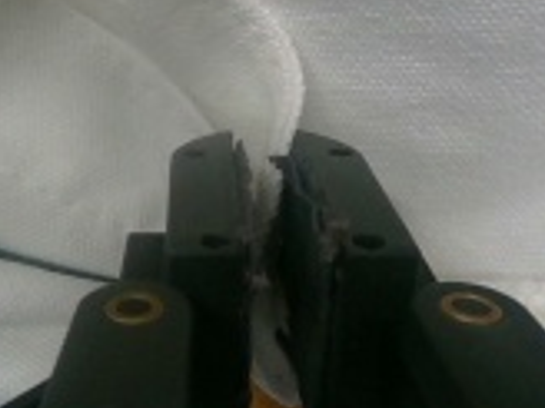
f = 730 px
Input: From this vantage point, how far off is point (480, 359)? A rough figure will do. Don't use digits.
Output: Six centimetres
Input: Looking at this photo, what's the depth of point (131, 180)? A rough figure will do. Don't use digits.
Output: Ten centimetres
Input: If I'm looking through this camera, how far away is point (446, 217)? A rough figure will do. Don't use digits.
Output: Ten centimetres
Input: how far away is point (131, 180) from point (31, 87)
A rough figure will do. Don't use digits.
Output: Two centimetres
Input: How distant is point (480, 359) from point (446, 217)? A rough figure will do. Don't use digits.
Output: Four centimetres
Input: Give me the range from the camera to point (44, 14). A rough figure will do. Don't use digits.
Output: Eight centimetres
